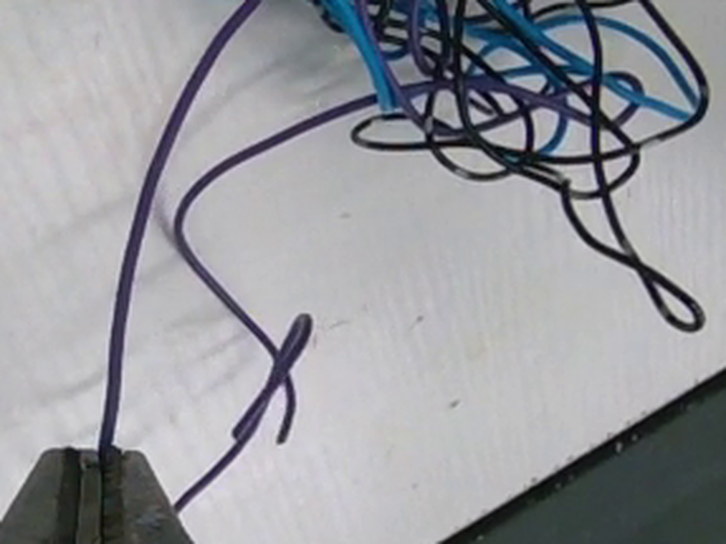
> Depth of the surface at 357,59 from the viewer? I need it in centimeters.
22.4 cm
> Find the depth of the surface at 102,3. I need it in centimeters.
18.9 cm
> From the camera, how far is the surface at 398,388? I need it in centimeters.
26.8 cm
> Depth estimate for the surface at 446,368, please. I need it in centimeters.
27.5 cm
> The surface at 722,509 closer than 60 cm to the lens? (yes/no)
Yes
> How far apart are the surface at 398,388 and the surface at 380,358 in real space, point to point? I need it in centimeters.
1.1 cm
